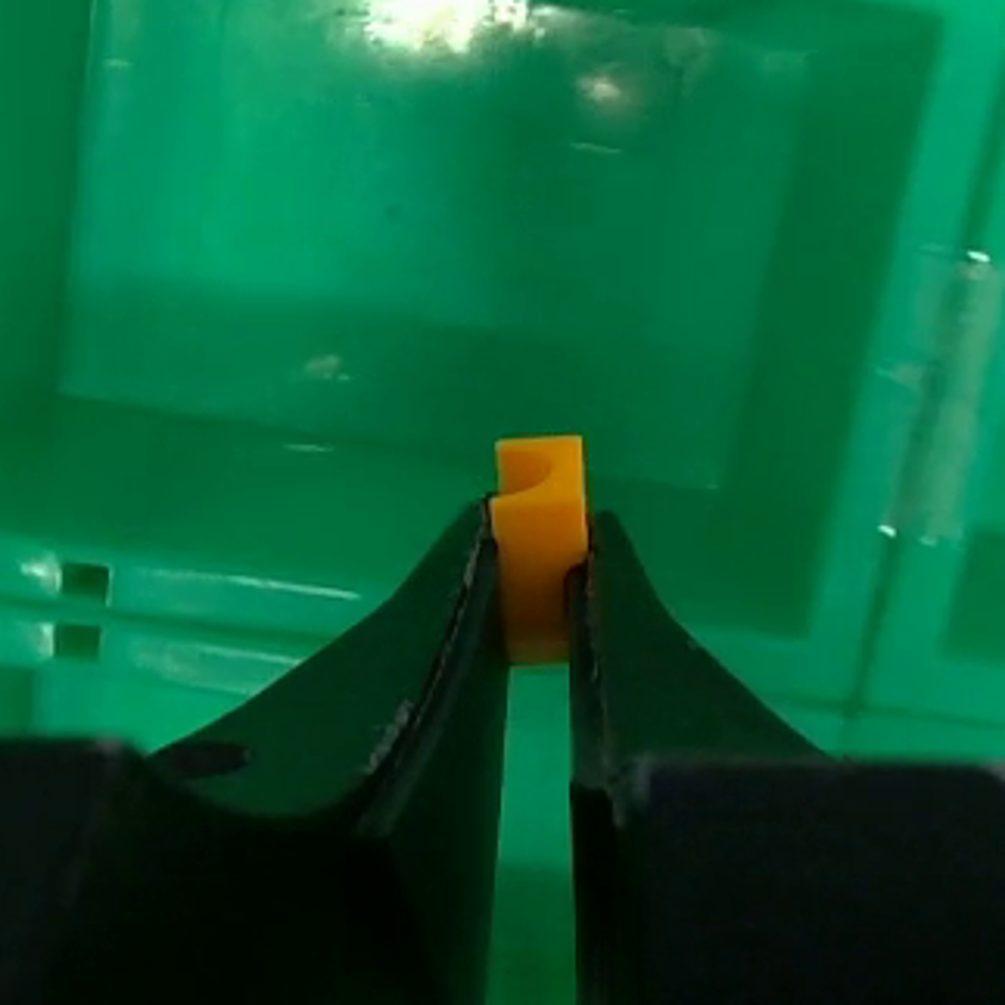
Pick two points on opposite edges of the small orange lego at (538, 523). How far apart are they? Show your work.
Physical size: about 2.4 cm
Edge pixels: (534, 437), (546, 660)
Apparent size = sqrt((546 - 534)^2 + (660 - 437)^2) = 223 px
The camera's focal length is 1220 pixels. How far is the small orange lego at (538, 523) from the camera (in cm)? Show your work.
Depth = focal length * physical size / apparent size = 1220 * 2.4 / 223 = 13.1 cm
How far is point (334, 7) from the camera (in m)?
0.242
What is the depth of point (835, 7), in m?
0.190
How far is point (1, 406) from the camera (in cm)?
22.9
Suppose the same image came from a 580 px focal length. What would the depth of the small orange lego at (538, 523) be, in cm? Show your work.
Depth = focal length * physical size / apparent size = 580 * 2.4 / 223 = 6.2 cm
